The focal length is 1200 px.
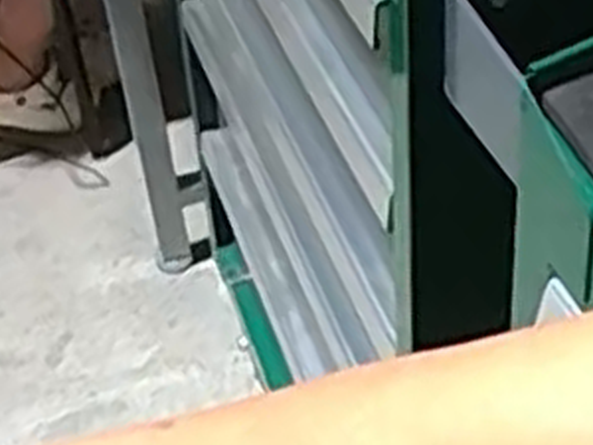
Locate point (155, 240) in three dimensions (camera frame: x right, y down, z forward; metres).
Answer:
(-0.186, 0.023, 1.634)

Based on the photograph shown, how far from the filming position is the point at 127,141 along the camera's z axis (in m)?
1.810

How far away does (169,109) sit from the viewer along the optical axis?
159.6 centimetres

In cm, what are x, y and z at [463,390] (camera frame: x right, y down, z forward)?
(3.0, 3.0, 21.6)

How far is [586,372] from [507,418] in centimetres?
1.7

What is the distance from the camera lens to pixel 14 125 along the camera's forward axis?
6.106 ft

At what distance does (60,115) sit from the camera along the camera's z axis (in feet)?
6.161

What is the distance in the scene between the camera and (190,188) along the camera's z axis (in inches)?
62.14

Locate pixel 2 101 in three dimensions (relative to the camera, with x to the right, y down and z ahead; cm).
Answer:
(-43.0, -17.9, 182.1)

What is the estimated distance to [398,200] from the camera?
0.551 metres

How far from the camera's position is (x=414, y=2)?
475mm

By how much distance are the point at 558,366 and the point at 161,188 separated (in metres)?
1.423

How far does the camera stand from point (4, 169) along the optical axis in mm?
1895

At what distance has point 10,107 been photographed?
1838mm

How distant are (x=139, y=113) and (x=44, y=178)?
0.324 meters
